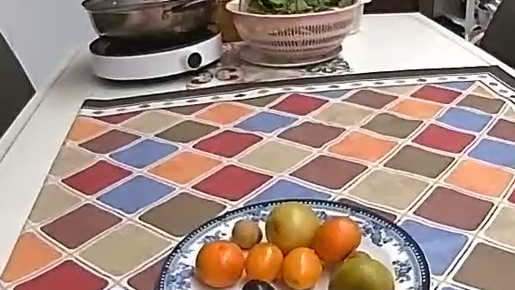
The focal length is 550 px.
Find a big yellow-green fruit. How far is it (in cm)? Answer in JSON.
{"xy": [289, 223], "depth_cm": 45.0}
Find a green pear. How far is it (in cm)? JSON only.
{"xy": [360, 285], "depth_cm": 37.8}
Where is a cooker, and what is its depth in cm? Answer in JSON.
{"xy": [156, 57], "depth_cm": 90.0}
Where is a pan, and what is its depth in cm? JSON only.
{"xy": [150, 5], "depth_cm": 86.4}
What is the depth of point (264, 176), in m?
0.61
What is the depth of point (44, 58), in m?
2.05
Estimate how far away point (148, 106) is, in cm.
84.5
